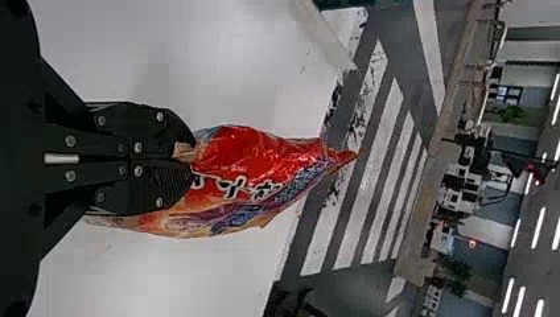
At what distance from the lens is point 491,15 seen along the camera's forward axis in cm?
640.1

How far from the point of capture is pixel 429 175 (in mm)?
6388

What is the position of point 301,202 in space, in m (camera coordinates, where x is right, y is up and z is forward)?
(0.132, -0.348, 2.200)

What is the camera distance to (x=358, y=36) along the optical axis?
2316 mm

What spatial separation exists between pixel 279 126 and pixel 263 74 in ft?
0.338

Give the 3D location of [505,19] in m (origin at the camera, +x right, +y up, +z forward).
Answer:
(8.211, 5.147, 10.587)

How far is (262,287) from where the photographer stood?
610 mm

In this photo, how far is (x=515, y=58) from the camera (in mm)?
12095

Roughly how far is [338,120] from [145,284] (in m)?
2.159

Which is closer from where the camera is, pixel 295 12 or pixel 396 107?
pixel 295 12

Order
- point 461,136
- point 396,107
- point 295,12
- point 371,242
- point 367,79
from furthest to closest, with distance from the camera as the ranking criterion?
1. point 461,136
2. point 371,242
3. point 396,107
4. point 367,79
5. point 295,12

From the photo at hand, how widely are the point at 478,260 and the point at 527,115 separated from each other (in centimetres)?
631.4

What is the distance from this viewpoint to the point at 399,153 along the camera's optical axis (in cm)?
412.7

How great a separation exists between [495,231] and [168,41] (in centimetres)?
1438.5

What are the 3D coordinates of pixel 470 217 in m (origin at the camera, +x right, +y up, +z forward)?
(7.865, -2.537, 12.017)

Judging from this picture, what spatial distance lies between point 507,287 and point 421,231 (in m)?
6.327

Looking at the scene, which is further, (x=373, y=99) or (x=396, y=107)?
(x=396, y=107)

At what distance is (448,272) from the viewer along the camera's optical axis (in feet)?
39.097

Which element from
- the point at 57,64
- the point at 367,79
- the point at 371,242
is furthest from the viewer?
the point at 371,242

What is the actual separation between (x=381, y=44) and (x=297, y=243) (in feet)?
6.574

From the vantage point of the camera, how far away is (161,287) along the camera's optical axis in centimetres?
40.1

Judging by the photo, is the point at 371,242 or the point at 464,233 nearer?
the point at 371,242

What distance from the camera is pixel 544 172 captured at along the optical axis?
4.990 meters
